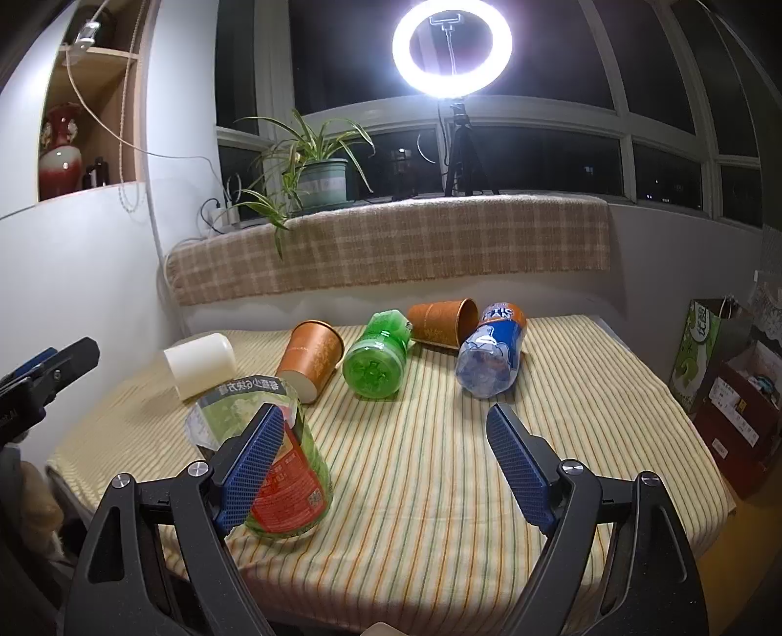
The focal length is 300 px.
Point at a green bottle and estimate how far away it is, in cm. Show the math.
Pixel: (373, 367)
Edge pixels: (350, 347), (405, 358)
Size in the image = sqrt((405 - 350)**2 + (358 - 347)**2) = 56 px
Physical size ~ 5.7 cm
Depth = focal length * physical size / size in the image = 300 * 5.7 / 56 = 30.5 cm
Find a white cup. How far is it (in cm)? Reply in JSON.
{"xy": [205, 363], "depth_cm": 35.0}
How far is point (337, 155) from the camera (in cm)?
57.3
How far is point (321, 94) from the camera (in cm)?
100.5
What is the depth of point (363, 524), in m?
0.18
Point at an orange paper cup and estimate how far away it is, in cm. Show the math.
Pixel: (316, 347)
Edge pixels: (287, 346), (331, 373)
Size in the image = sqrt((331 - 287)**2 + (373 - 346)**2) = 52 px
Physical size ~ 5.9 cm
Depth = focal length * physical size / size in the image = 300 * 5.9 / 52 = 34.0 cm
